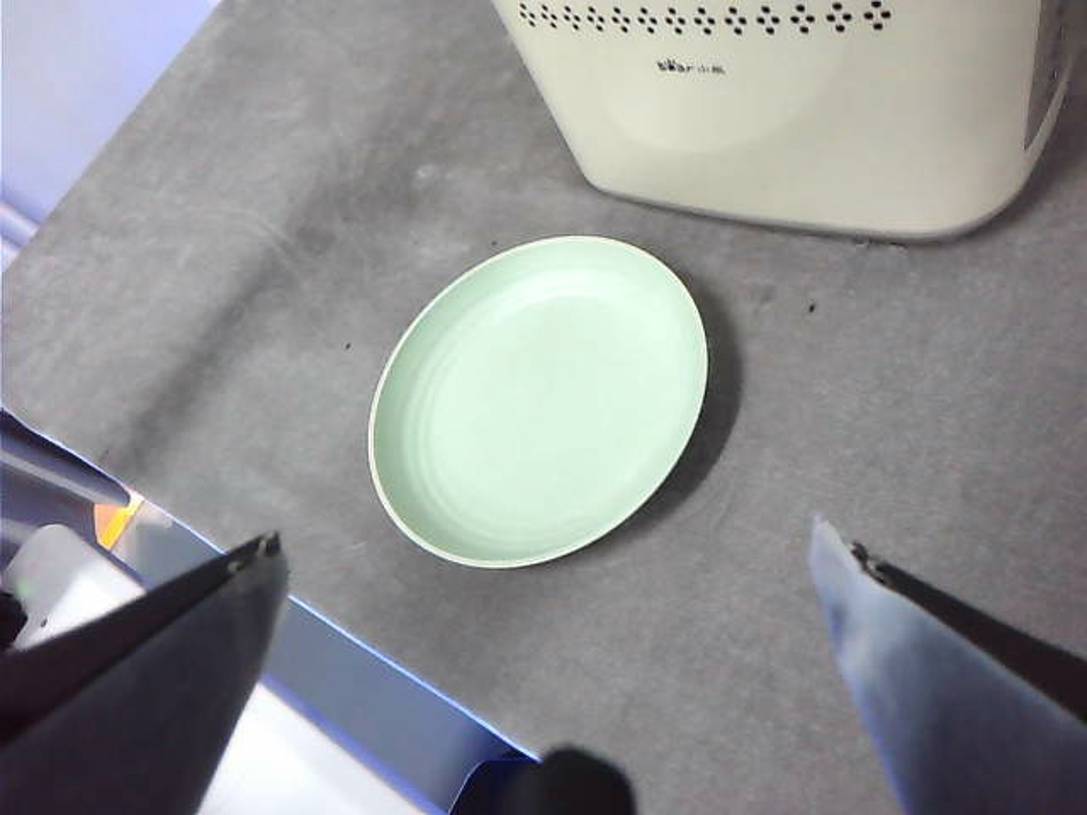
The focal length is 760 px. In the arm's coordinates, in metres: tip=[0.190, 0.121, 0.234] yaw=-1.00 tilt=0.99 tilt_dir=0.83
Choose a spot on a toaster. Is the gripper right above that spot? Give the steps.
Toaster: at (861, 118)
Going straight down, the gripper lands at: (751, 752)
Error right in the picture ≈ 0.089 m
Error up in the picture ≈ 0.217 m
Picture right, in the arm's axes = (cos(yaw), sin(yaw)) = (cos(-1.00), sin(-1.00)) = (0.540, -0.841)
Picture up, in the arm's axes = (-sin(yaw), cos(yaw)) = (0.841, 0.540)
Move = error right * picture right + error up * picture up = 0.089 * (0.540, -0.841) + 0.217 * (0.841, 0.540) = (0.231, 0.042) m
New position = tip + move = (0.190, 0.121) + (0.231, 0.042) = (0.421, 0.163) m
Distance to move = sqrt(0.231^2 + 0.042^2) = 0.235 m
Lined up (within 0.02 m)? 0.235 >= 0.02, so no
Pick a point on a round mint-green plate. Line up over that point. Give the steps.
Round mint-green plate: at (537, 399)
Going straight down, the gripper lands at: (751, 752)
Error right in the picture ≈ -0.091 m
Error up in the picture ≈ 0.182 m
Picture right, in the arm's axes = (cos(yaw), sin(yaw)) = (cos(-1.00), sin(-1.00)) = (0.540, -0.841)
Picture up, in the arm's axes = (-sin(yaw), cos(yaw)) = (0.841, 0.540)
Move = error right * picture right + error up * picture up = -0.091 * (0.540, -0.841) + 0.182 * (0.841, 0.540) = (0.104, 0.175) m
New position = tip + move = (0.190, 0.121) + (0.104, 0.175) = (0.294, 0.296) m
Distance to move = sqrt(0.104^2 + 0.175^2) = 0.204 m
Lined up already (within 0.02 m)? 0.204 >= 0.02, so no
